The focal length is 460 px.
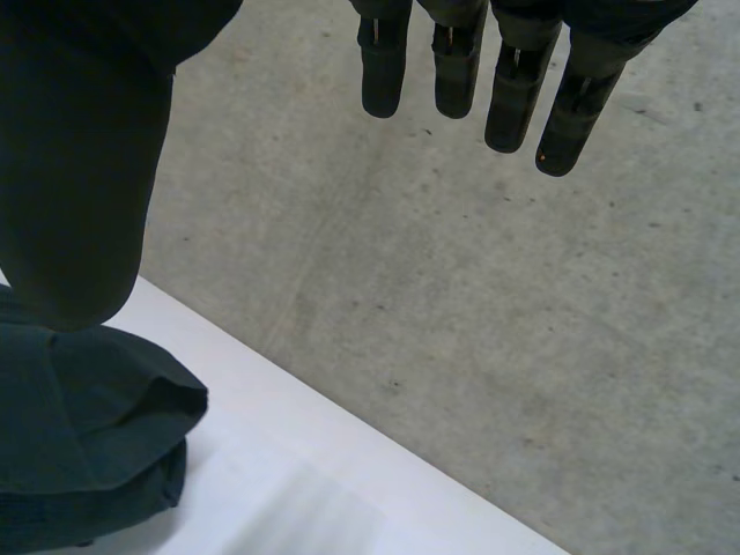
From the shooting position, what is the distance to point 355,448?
632mm

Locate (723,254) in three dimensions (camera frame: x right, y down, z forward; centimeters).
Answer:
(44.7, -2.3, 56.4)

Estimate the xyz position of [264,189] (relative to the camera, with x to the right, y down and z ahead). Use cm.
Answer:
(-16.1, -13.4, 72.2)

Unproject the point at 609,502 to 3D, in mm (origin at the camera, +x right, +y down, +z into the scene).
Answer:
(335, 314, 619)

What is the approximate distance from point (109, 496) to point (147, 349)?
0.10m

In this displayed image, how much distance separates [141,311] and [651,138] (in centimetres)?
75.5

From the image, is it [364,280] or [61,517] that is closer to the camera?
[61,517]

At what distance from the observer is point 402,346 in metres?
0.68

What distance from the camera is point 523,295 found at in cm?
63.0

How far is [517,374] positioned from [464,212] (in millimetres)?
240

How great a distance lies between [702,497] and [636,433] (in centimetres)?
11.1

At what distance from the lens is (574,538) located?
2.083 ft

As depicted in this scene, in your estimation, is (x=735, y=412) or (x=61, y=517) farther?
(x=735, y=412)

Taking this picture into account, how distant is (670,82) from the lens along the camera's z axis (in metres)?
0.57

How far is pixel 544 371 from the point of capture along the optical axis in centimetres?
63.0

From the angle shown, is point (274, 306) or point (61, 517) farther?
point (274, 306)

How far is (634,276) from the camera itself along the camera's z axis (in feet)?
1.94

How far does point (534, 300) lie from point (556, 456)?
22.2 cm

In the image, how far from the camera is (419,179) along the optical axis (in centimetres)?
65.8

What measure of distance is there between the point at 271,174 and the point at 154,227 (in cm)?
23.6

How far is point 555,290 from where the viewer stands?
0.62 metres
